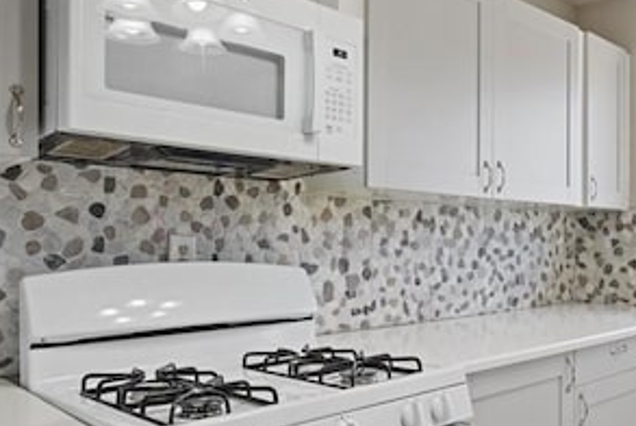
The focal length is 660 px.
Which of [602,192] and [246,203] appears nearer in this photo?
[246,203]

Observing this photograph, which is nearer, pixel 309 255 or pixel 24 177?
pixel 24 177

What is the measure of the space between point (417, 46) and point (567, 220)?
1.66 m

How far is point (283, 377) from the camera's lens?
62.6 inches

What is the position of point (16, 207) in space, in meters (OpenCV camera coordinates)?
(-0.72, -0.01, 1.68)

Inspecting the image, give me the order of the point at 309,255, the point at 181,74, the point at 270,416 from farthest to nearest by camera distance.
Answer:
the point at 309,255 → the point at 181,74 → the point at 270,416

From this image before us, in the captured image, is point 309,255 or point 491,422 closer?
point 491,422

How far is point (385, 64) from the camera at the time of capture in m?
2.02

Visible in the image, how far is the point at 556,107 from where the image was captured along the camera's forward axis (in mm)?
2697

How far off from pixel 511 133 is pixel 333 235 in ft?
2.61

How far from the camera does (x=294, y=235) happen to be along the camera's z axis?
2.18 meters

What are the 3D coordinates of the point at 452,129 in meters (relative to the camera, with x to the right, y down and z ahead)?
(0.46, -0.28, 2.23)

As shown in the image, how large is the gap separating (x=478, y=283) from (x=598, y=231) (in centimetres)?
91

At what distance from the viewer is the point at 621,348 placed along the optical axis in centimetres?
230

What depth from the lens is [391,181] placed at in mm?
2011

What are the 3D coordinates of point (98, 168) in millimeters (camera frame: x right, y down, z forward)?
(-566, -113, 1805)

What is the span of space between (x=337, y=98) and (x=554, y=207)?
1.63 metres

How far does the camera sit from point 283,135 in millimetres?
1681

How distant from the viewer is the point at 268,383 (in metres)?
1.51

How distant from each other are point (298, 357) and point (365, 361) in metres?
0.21

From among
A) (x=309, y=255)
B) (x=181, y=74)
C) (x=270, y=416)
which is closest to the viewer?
(x=270, y=416)

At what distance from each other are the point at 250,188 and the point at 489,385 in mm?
925

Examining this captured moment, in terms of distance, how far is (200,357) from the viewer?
5.79 ft
